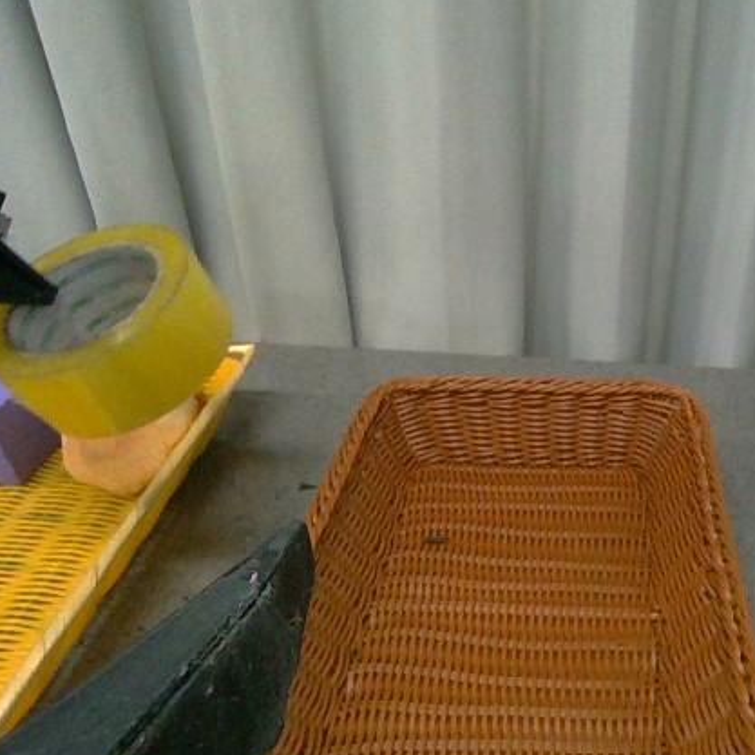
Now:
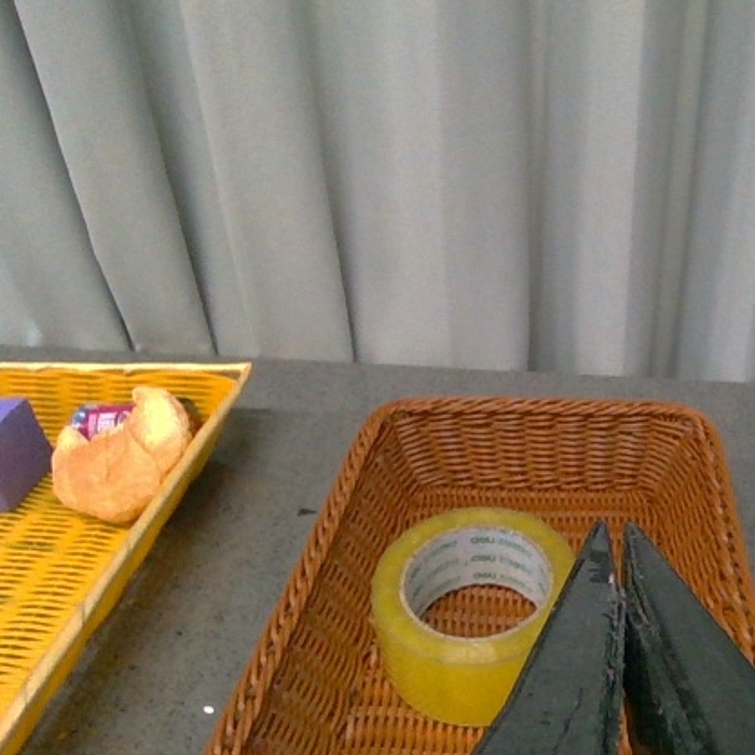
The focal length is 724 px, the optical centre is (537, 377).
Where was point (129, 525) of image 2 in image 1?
[136, 497]
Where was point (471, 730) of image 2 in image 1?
[466, 685]
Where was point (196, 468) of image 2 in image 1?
[201, 444]
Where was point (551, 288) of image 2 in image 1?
[545, 275]
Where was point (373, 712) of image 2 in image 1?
[372, 668]
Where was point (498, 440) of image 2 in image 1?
[493, 418]
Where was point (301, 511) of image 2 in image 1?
[302, 486]
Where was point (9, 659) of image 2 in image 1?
[24, 621]
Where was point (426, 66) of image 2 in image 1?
[425, 57]
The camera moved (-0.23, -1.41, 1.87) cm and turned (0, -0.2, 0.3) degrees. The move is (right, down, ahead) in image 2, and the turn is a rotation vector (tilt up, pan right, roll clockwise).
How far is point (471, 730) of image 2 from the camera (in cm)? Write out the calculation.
Match in image 1: (466, 685)
Lens distortion: small
Corrected for the turn = (466, 685) rotated by (0, 0.2, -0.3) degrees = (470, 685)
Shift in y = 685 − 730 = -45 px
Pixels from centre = 685 − 377 = 308 px
Depth = (focal length × move down − pixels from centre × move ahead) / shift = (724 × (-1.41) − 308 × 1.87) / (-45) = (-1020.84 − 575.96) / (-45) = -1596.8 / (-45) = 35.5 cm
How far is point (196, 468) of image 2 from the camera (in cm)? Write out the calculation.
Match in image 1: (201, 444)
Lens distortion: small
Corrected for the turn = (201, 444) rotated by (0, 0.2, -0.3) degrees = (204, 446)
Shift in y = 446 − 468 = -22 px
Pixels from centre = 446 − 377 = 69 px
Depth = (focal length × move down − pixels from centre × move ahead) / shift = (724 × (-1.41) − 69 × 1.87) / (-22) = (-1020.84 − 129.03) / (-22) = -1149.87 / (-22) = 52.3 cm
